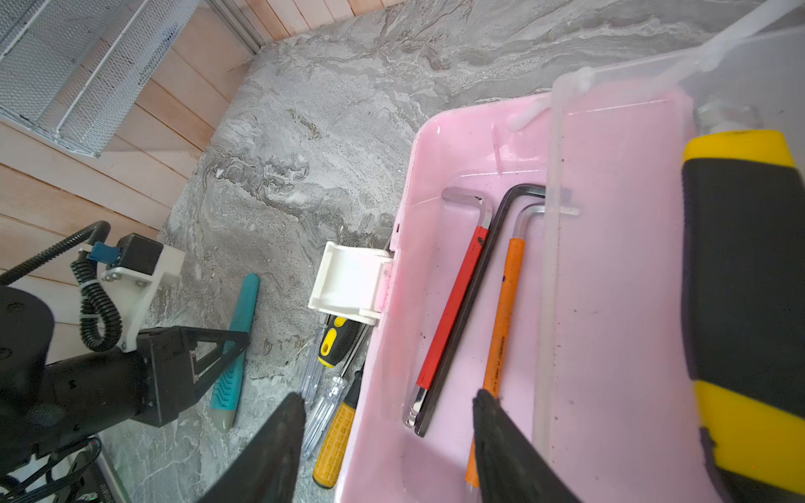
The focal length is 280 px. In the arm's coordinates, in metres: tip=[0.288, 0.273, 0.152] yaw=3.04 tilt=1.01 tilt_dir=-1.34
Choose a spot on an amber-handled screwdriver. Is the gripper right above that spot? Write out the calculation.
Amber-handled screwdriver: pixel (336, 444)
Where the gripper would land: (467, 401)
Offset right in the image: about -0.100 m
Offset up in the image: about -0.028 m
Image right, in the arm's axes = (cos(yaw), sin(yaw)) = (cos(3.04), sin(3.04)) = (-0.995, 0.101)
Image up, in the arm's axes = (-sin(yaw), cos(yaw)) = (-0.101, -0.995)
Move = offset right * image right + offset up * image up = -0.100 * (-0.995, 0.101) + (-0.028) * (-0.101, -0.995) = (0.102, 0.018) m
Goal = tip + move = (0.288, 0.273) + (0.102, 0.018) = (0.390, 0.291) m
Length of the move = sqrt(0.102^2 + 0.018^2) = 0.104 m
Lined up (within 0.02 m)? 0.104 >= 0.02, so no
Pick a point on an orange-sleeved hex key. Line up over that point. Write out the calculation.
Orange-sleeved hex key: pixel (505, 317)
Where the gripper would land: (467, 401)
Offset right in the image: about 0.036 m
Offset up in the image: about 0.050 m
Image right, in the arm's axes = (cos(yaw), sin(yaw)) = (cos(3.04), sin(3.04)) = (-0.995, 0.101)
Image up, in the arm's axes = (-sin(yaw), cos(yaw)) = (-0.101, -0.995)
Move = offset right * image right + offset up * image up = 0.036 * (-0.995, 0.101) + 0.050 * (-0.101, -0.995) = (-0.041, -0.046) m
Goal = tip + move = (0.288, 0.273) + (-0.041, -0.046) = (0.247, 0.227) m
Length of the move = sqrt((-0.041)^2 + (-0.046)^2) = 0.062 m
Lined up before the move (within 0.02 m)? 0.062 >= 0.02, so no
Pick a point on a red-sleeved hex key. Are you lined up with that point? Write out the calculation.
Red-sleeved hex key: pixel (453, 305)
Where the gripper would land: (467, 401)
Offset right in the image: about 0.000 m
Offset up in the image: about 0.063 m
Image right, in the arm's axes = (cos(yaw), sin(yaw)) = (cos(3.04), sin(3.04)) = (-0.995, 0.101)
Image up, in the arm's axes = (-sin(yaw), cos(yaw)) = (-0.101, -0.995)
Move = offset right * image right + offset up * image up = 0.000 * (-0.995, 0.101) + 0.063 * (-0.101, -0.995) = (-0.006, -0.063) m
Goal = tip + move = (0.288, 0.273) + (-0.006, -0.063) = (0.282, 0.210) m
Length of the move = sqrt((-0.006)^2 + (-0.063)^2) = 0.063 m
Lined up (within 0.02 m)? 0.063 >= 0.02, so no
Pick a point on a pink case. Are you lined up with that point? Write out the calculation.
Pink case: pixel (435, 144)
Where the gripper would land: (467, 401)
Offset right in the image: about 0.011 m (measured parallel to the ground, though from here the point appears left of the landing spot)
Offset up in the image: about 0.175 m
Image right, in the arm's axes = (cos(yaw), sin(yaw)) = (cos(3.04), sin(3.04)) = (-0.995, 0.101)
Image up, in the arm's axes = (-sin(yaw), cos(yaw)) = (-0.101, -0.995)
Move = offset right * image right + offset up * image up = 0.011 * (-0.995, 0.101) + 0.175 * (-0.101, -0.995) = (-0.029, -0.173) m
Goal = tip + move = (0.288, 0.273) + (-0.029, -0.173) = (0.259, 0.100) m
Length of the move = sqrt((-0.029)^2 + (-0.173)^2) = 0.175 m
Lined up (within 0.02 m)? 0.175 >= 0.02, so no
